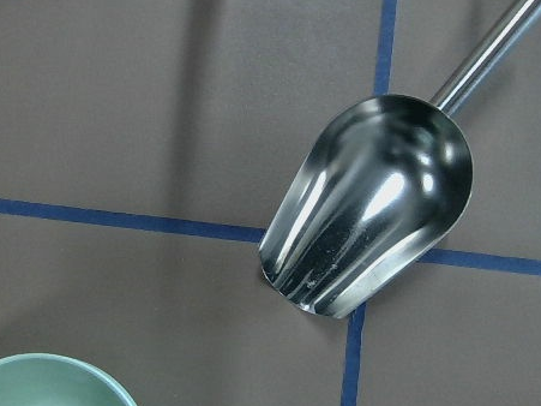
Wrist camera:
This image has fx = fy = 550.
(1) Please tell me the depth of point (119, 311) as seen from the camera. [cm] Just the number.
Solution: 36.7
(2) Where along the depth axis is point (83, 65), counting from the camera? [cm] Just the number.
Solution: 38.7
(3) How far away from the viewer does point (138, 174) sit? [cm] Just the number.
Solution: 37.8
